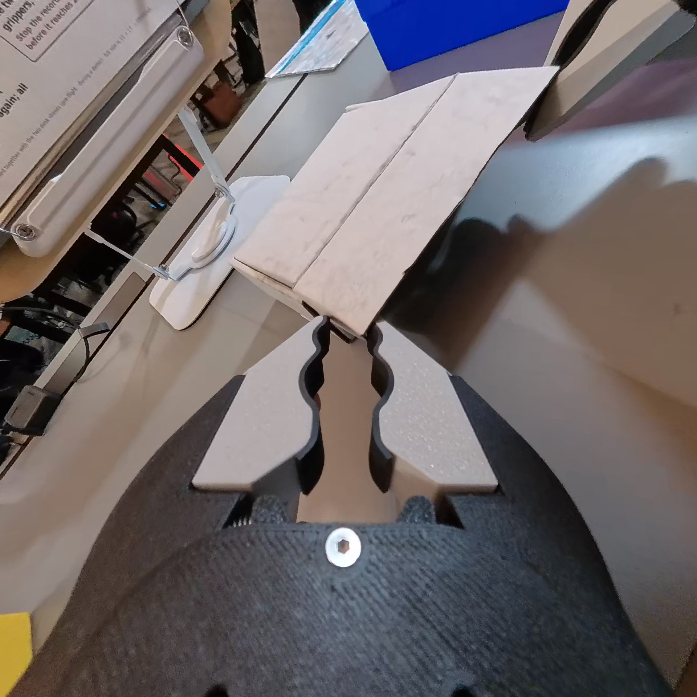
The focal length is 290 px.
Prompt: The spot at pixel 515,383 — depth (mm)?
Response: Its depth is about 138 millimeters.

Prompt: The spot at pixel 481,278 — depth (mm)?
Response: Its depth is about 169 millimeters.

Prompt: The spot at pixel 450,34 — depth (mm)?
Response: Its depth is about 280 millimeters.

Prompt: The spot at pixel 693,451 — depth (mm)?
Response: Its depth is about 101 millimeters.

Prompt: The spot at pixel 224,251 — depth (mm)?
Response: Its depth is about 356 millimeters.

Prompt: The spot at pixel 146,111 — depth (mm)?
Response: Its depth is about 226 millimeters.

